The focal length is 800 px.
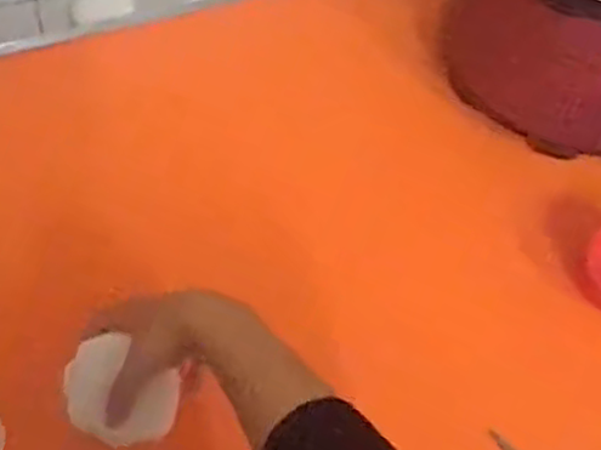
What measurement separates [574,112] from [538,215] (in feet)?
0.35

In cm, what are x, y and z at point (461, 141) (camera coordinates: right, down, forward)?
(16.0, -8.8, 87.1)

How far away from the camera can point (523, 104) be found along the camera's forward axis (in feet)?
2.74

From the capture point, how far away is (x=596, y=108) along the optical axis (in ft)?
2.65

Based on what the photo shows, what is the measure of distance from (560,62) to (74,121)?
50.9cm

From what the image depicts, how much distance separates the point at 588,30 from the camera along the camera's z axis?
779mm

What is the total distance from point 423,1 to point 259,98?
202 mm

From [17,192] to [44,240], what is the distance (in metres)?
0.07

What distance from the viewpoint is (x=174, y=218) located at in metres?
0.95

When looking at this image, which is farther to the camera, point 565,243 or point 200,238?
point 200,238

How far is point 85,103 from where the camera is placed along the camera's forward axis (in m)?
0.90

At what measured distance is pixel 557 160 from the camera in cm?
84.2

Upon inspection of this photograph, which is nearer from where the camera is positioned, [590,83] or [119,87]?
[590,83]

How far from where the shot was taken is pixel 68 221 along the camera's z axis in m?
0.94

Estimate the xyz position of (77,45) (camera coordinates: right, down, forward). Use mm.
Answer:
(-249, -201, 861)

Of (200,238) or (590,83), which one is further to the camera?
(200,238)

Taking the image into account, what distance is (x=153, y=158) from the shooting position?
3.051 feet

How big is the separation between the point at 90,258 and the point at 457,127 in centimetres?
44.3

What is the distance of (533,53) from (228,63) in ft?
1.01

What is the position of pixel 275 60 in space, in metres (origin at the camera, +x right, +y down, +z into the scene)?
(-0.030, -0.182, 0.885)

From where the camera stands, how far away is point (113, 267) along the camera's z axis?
37.68 inches
